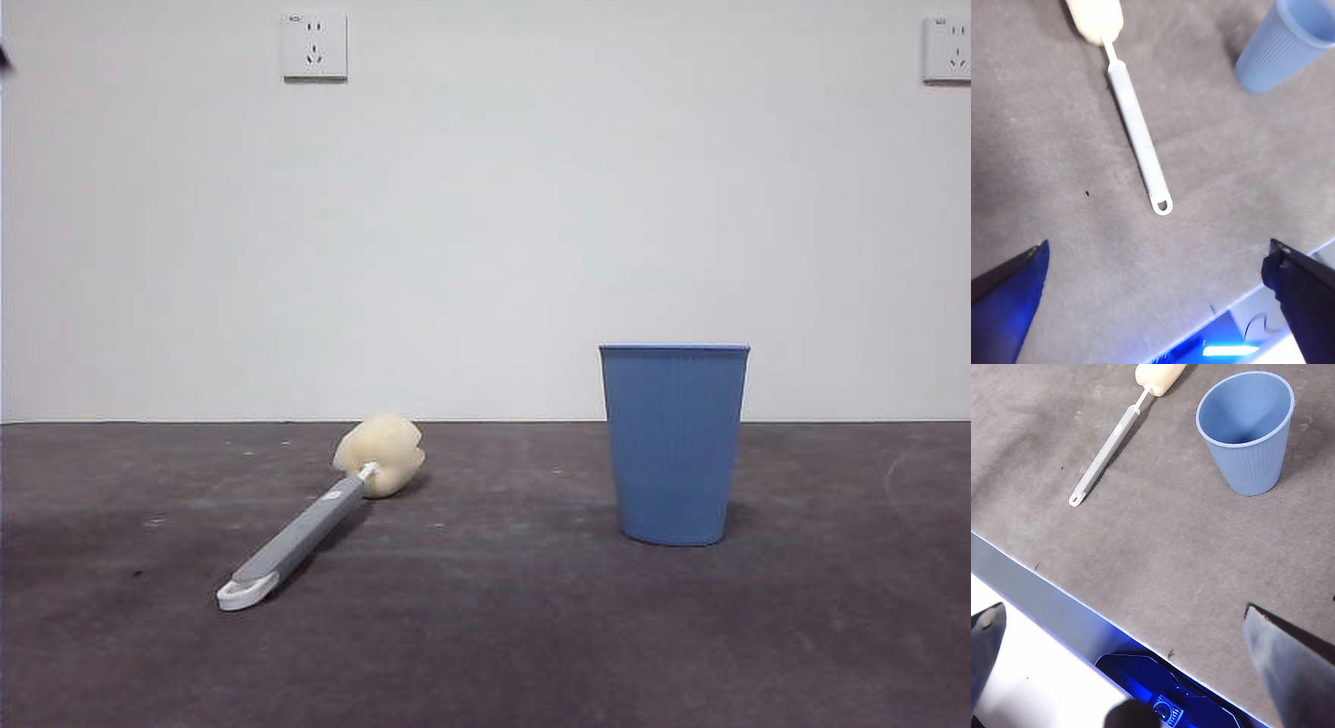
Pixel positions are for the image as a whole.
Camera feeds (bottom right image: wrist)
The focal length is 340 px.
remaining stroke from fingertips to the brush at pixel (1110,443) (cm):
40
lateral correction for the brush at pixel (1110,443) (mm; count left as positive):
24
